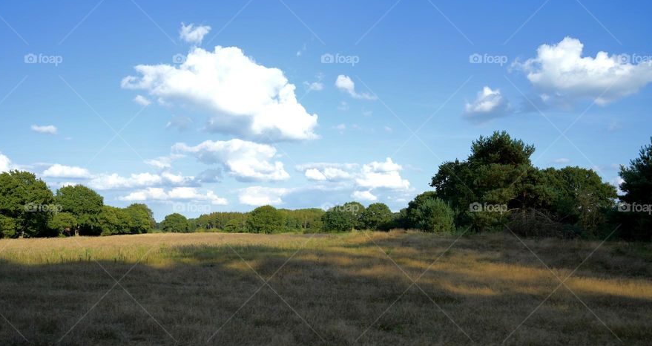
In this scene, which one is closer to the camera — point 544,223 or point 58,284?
point 58,284

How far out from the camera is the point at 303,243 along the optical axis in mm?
37406

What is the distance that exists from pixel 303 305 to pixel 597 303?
30.7 feet

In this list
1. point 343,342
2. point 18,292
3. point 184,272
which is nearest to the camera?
point 343,342

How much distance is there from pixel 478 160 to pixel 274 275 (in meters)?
34.9

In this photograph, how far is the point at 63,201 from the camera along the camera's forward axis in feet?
245

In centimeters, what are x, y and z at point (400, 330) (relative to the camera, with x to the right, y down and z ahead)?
(184, 386, 1019)

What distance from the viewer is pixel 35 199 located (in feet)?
206

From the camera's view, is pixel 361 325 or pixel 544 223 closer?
pixel 361 325

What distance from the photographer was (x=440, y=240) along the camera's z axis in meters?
33.7

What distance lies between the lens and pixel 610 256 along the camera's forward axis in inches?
903

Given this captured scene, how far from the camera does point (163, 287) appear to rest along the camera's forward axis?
14.8 meters

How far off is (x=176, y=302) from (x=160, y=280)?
4.32 meters

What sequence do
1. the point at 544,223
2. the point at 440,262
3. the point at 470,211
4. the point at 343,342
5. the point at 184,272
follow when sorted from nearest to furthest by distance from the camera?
the point at 343,342, the point at 184,272, the point at 440,262, the point at 544,223, the point at 470,211

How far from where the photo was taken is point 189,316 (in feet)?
35.0

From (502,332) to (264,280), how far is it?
965 centimetres

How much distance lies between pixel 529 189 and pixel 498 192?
142 inches

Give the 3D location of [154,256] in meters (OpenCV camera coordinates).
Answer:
(-9.91, 4.84, 24.02)

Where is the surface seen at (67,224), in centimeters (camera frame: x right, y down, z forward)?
(-4430, 888, 7124)

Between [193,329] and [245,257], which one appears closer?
[193,329]

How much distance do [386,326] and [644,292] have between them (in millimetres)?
10550

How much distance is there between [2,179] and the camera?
59747 mm

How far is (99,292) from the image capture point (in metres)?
13.5
